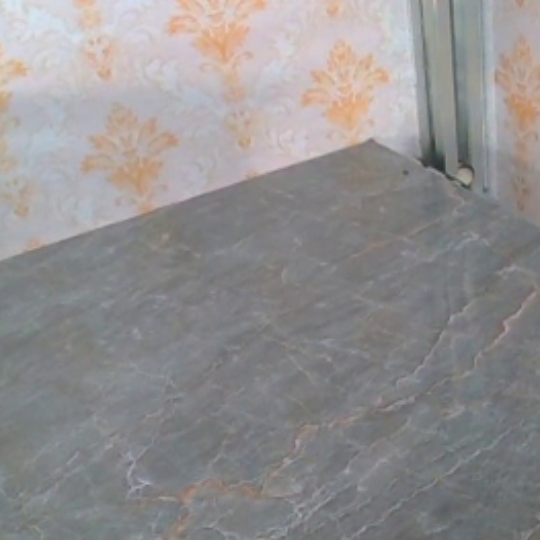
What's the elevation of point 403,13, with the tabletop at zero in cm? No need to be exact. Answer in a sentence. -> Measured up from the tabletop, point 403,13 is at 7 centimeters.
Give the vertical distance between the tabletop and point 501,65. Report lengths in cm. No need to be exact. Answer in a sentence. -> Relative to the tabletop, the height of point 501,65 is 4 centimeters.
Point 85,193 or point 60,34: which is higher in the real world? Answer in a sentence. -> The one that's higher is point 60,34.
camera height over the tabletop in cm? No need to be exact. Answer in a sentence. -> The lens's height over the tabletop is 19 centimeters.
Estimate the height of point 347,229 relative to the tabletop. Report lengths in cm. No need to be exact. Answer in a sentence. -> Relative to the tabletop, the height of point 347,229 is 0 centimeters.
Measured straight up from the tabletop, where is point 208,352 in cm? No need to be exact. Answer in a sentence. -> Relative to the tabletop, the height of point 208,352 is 0 centimeters.
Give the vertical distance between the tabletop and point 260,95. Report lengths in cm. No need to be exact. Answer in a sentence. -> Point 260,95 is 5 centimeters above the tabletop.
